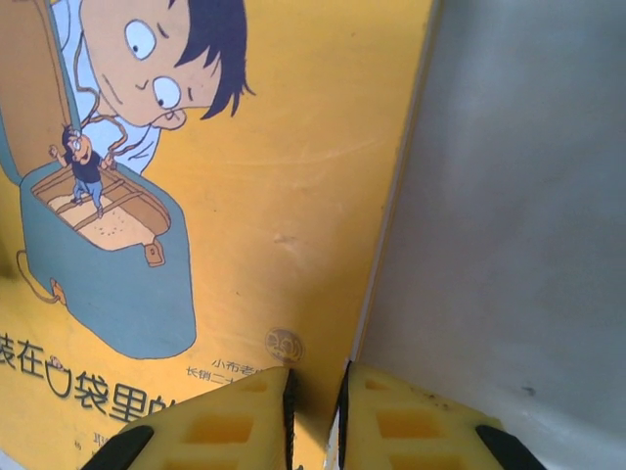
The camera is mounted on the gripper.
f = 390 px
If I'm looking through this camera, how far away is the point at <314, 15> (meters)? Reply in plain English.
The range from the camera to the point at <314, 15> is 0.067 m.
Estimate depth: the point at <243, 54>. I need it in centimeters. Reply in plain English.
In this image, the depth of the point at <243, 54> is roughly 7.3 cm.
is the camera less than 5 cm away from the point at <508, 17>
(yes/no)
No.
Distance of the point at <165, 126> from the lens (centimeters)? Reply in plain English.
The estimated depth of the point at <165, 126> from the camera is 8.5 cm.
